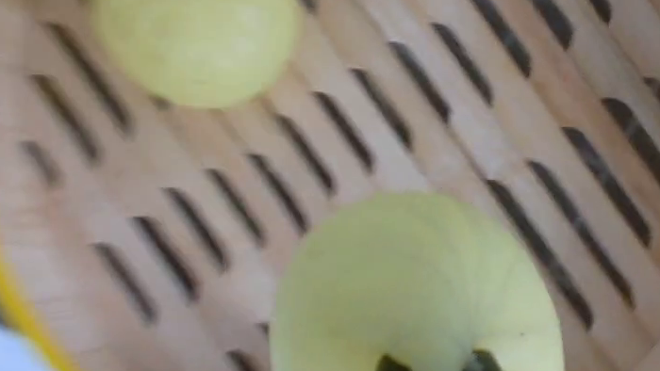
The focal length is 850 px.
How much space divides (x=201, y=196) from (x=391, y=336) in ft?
0.514

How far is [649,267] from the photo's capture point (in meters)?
0.234

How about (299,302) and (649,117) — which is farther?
(649,117)

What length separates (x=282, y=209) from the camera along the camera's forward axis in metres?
0.256

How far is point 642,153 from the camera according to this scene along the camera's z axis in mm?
242

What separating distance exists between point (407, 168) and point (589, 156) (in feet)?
0.175

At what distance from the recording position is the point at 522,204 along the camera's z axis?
246 millimetres

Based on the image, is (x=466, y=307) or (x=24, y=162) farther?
(x=24, y=162)

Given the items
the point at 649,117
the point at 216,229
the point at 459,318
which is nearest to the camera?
the point at 459,318

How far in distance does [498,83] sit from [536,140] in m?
0.020

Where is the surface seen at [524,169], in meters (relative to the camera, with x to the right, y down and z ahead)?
(0.057, -0.005, 0.246)

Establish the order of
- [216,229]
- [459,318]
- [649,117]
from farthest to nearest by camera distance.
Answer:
[216,229], [649,117], [459,318]

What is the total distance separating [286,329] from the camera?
129 millimetres

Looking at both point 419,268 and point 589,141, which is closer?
point 419,268

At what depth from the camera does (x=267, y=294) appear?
25.6 centimetres

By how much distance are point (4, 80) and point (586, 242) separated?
0.175 metres

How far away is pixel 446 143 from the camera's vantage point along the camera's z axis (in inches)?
9.85

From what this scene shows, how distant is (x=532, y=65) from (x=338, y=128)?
0.197ft

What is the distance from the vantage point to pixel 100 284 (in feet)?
0.855

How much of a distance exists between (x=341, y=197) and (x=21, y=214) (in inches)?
3.65

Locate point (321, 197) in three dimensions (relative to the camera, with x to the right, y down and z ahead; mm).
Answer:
(-2, 4, 254)

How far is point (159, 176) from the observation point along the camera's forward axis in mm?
261

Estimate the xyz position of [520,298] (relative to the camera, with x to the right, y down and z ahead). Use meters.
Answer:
(0.028, 0.017, 0.126)
